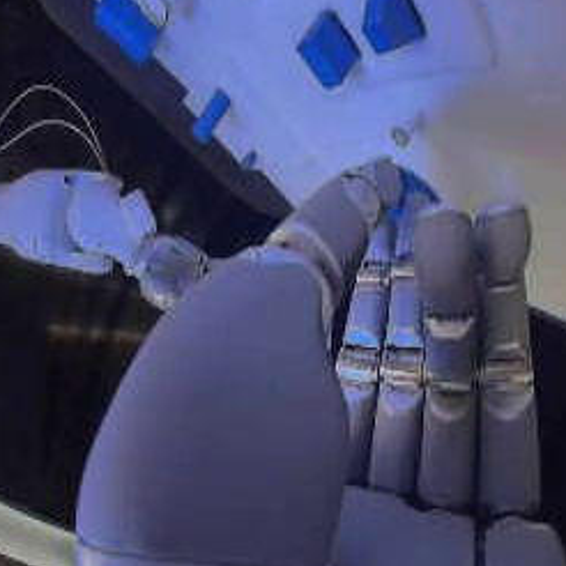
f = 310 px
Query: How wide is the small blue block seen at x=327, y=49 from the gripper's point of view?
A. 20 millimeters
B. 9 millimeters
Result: A
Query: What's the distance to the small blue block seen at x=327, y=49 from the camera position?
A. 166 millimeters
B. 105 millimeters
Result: B
